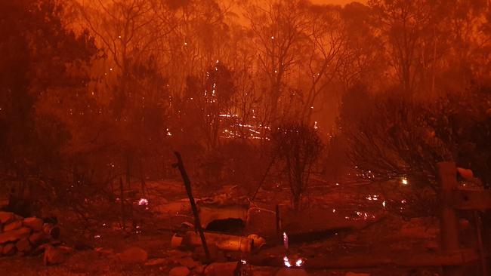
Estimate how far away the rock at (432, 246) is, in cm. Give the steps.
Edge pixels: (425, 246), (439, 246)
True size ≈ 23.3 cm
Apparent size = 439 - 425 = 14 px
Focal length ≈ 500 px
Depth = focal length * true size / apparent size = 500 * 23.3 / 14 = 832.1 cm
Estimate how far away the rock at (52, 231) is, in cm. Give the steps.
Edge pixels: (43, 230), (59, 230)
True size ≈ 28.0 cm
Apparent size = 59 - 43 = 16 px
Depth = focal length * true size / apparent size = 500 * 28.0 / 16 = 875.0 cm
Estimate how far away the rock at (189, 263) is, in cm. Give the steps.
Edge pixels: (178, 259), (197, 265)
True size ≈ 31.0 cm
Apparent size = sqrt((197 - 178)^2 + (265 - 259)^2) = 20 px
Depth = focal length * true size / apparent size = 500 * 31.0 / 20 = 775.0 cm
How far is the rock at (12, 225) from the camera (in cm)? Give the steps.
Edge pixels: (2, 229), (22, 223)
True size ≈ 34.5 cm
Apparent size = sqrt((22 - 2)^2 + (229 - 223)^2) = 21 px
Depth = focal length * true size / apparent size = 500 * 34.5 / 21 = 821.4 cm
